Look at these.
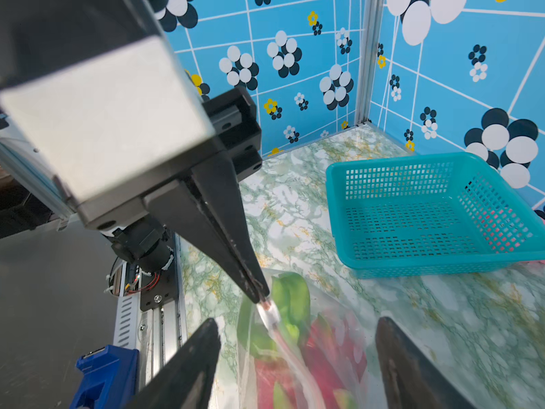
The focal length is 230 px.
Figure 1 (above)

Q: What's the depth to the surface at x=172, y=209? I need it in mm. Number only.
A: 120
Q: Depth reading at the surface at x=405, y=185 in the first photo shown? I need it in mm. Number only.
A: 550
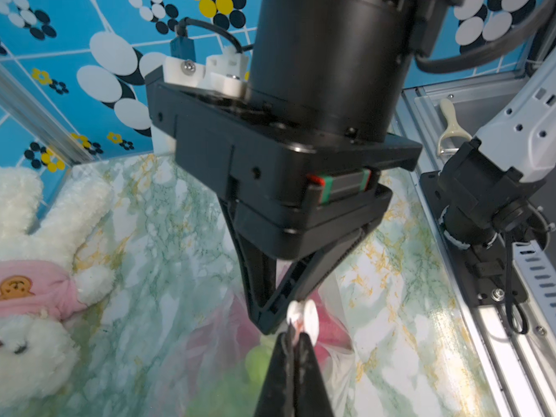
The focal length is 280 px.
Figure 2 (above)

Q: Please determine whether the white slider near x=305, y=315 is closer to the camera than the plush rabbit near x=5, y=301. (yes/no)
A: yes
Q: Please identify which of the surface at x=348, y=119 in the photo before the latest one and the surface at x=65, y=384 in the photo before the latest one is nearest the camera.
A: surface at x=65, y=384 in the photo before the latest one
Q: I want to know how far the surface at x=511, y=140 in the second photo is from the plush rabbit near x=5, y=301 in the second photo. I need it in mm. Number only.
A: 601
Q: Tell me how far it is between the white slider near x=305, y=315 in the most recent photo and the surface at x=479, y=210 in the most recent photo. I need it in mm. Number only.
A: 271
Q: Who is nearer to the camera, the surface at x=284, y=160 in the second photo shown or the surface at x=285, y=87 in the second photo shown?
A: surface at x=284, y=160 in the second photo shown
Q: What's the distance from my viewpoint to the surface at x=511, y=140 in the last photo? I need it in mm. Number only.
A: 256
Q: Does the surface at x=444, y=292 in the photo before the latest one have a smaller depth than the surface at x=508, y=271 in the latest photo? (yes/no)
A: no
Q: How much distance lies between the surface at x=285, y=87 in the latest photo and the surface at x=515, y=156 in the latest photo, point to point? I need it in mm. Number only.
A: 281
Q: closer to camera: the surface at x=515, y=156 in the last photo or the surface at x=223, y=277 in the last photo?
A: surface at x=515, y=156 in the last photo
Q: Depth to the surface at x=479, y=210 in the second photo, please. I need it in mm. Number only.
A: 294
